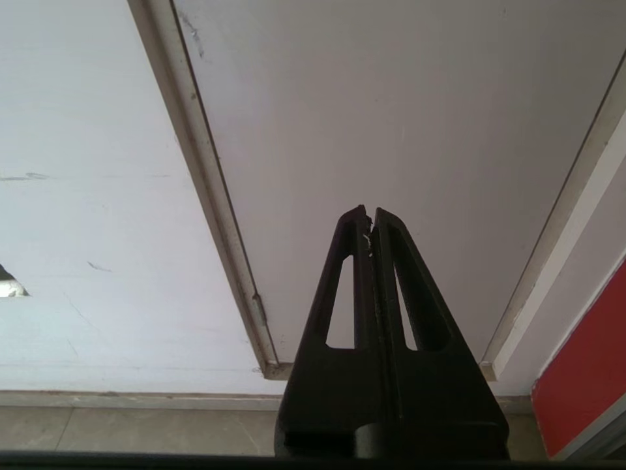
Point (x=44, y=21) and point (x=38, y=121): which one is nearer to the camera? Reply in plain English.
Pretty sure it's point (x=44, y=21).

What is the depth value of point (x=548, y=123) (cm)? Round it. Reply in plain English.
It's roughly 54 centimeters from the lens.

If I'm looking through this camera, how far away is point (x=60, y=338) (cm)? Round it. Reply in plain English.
96 centimeters from the camera.

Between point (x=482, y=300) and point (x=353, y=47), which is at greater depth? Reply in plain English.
That's point (x=482, y=300).

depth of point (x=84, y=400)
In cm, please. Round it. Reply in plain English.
Close to 119 centimeters.

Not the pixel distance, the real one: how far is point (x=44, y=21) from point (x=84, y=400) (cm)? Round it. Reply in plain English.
Best guess: 106 centimeters.

